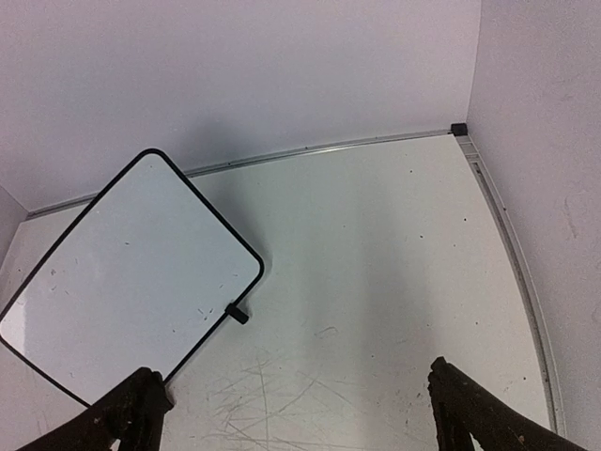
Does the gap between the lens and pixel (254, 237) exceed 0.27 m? yes
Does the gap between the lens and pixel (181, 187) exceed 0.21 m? yes
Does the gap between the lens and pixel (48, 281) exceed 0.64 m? no
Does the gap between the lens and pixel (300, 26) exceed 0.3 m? yes
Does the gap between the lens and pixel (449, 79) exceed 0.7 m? no
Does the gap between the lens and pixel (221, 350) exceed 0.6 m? no
